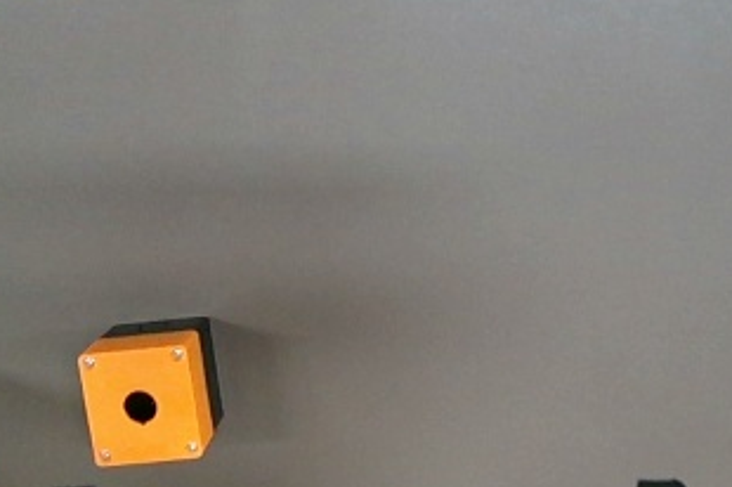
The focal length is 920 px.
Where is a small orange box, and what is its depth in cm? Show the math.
Location: (152, 398)
Opposite edges: (144, 325), (157, 461)
Size in the image = √((157 − 144)² + (461 − 325)²) = 137 px
Actual size ≈ 9.0 cm
Depth = focal length × actual size ÷ size in the image = 920 × 9.0 ÷ 137 = 60.4 cm
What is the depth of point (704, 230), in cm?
63.7
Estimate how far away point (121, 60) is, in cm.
62.4
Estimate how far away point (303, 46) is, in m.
0.622
